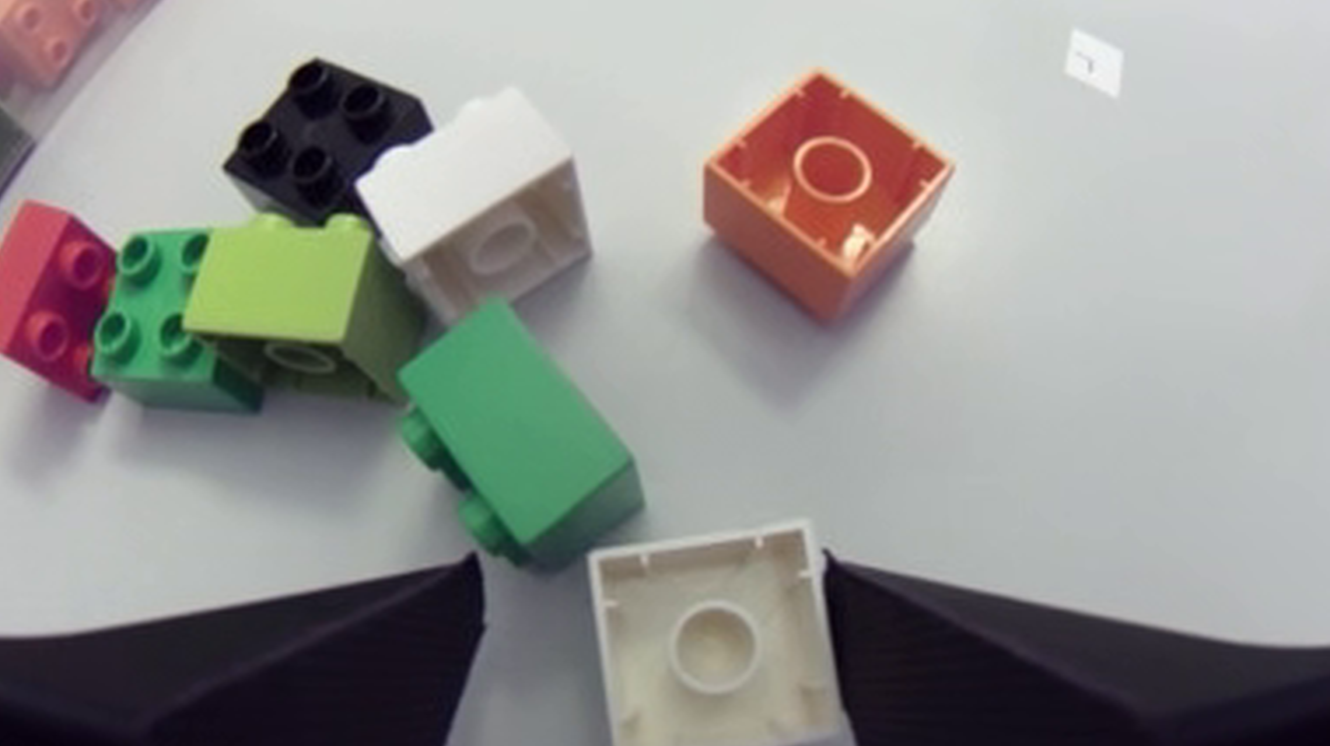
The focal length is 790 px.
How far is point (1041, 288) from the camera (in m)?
0.144
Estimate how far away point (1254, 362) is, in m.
0.137
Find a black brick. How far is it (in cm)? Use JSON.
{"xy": [327, 134], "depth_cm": 14.3}
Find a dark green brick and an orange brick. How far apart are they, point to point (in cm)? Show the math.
Dark green brick: at (516, 432), depth ≈ 10.5 cm
Orange brick: at (824, 190), depth ≈ 13.8 cm
Difference across the image ≈ 6.4 cm
Depth difference = 13.8 - 10.5 = 3.3 cm
Straight-line distance = √(difference across the image² + depth difference²) = √(6.4² + 3.3²) = 7.2 cm
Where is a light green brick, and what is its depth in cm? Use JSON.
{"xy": [306, 299], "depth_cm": 11.4}
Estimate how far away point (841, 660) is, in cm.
9.7
